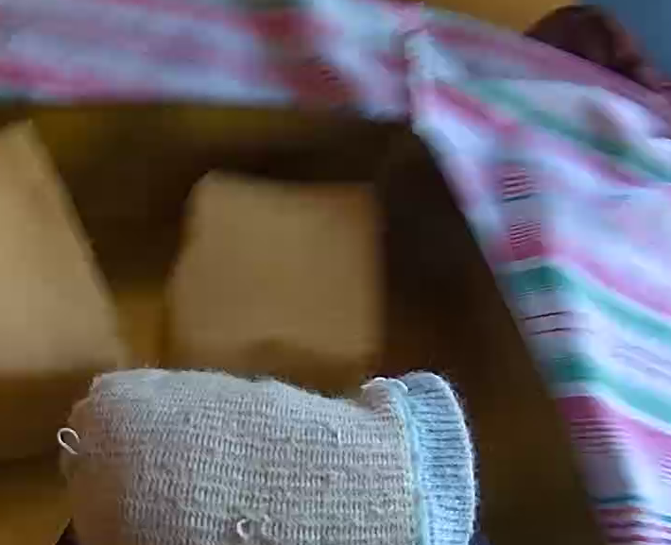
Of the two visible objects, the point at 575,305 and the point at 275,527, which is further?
the point at 575,305

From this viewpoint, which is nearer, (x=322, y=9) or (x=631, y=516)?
(x=631, y=516)

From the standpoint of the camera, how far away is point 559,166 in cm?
30.4

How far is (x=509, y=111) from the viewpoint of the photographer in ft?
1.06

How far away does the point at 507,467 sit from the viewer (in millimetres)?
148

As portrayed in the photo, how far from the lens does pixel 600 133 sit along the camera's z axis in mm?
336

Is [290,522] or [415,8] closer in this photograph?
[290,522]

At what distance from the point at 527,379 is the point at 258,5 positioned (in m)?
0.26

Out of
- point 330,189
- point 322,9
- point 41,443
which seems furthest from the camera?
point 322,9

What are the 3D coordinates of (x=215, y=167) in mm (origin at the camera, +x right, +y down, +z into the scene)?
(-37, -34, 180)

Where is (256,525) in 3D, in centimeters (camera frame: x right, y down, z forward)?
(-1.1, 3.8, 8.1)

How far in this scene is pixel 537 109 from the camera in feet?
1.09

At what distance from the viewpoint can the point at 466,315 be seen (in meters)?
0.17

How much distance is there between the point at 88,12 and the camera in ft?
0.88

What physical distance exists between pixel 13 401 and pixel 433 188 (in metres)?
0.13

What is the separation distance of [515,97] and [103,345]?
29.4cm

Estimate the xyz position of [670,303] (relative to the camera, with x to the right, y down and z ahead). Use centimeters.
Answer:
(18.2, 1.1, 27.7)

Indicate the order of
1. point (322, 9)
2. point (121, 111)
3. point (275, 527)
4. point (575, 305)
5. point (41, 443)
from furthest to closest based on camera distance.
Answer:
1. point (322, 9)
2. point (575, 305)
3. point (121, 111)
4. point (41, 443)
5. point (275, 527)

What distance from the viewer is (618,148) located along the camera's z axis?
0.34 metres

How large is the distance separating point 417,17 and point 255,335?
0.37 meters

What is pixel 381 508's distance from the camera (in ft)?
0.28

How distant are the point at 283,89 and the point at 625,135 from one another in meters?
0.22

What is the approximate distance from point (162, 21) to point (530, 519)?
28.2 centimetres
